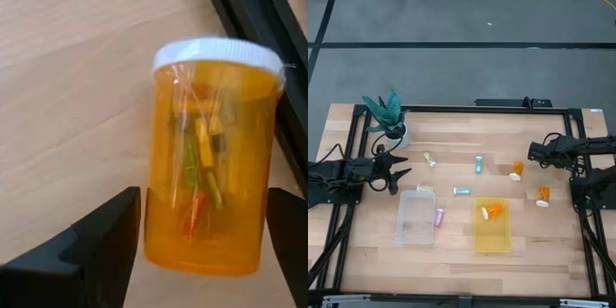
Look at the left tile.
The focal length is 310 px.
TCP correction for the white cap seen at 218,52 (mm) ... 0 to the right, 50 up
